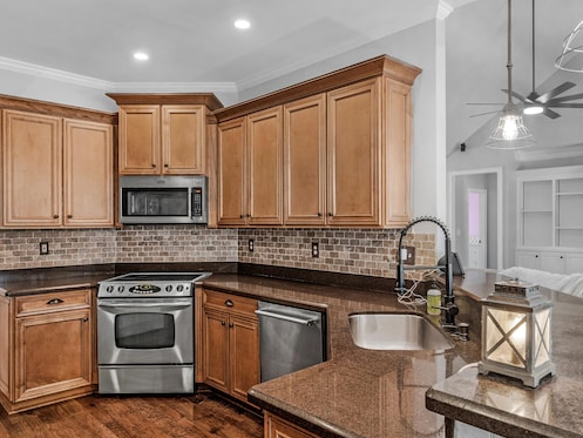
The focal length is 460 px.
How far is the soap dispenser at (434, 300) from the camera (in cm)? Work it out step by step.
Edge pixels: (434, 284), (434, 315)
Actual size ~ 16.4 cm
Apparent size = 315 - 284 = 31 px
Depth = focal length * actual size / apparent size = 460 * 16.4 / 31 = 243.4 cm
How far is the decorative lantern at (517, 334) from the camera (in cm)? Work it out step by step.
Edge pixels: (522, 282), (522, 384)
Actual size ~ 18.4 cm
Apparent size = 384 - 282 = 102 px
Depth = focal length * actual size / apparent size = 460 * 18.4 / 102 = 83.0 cm
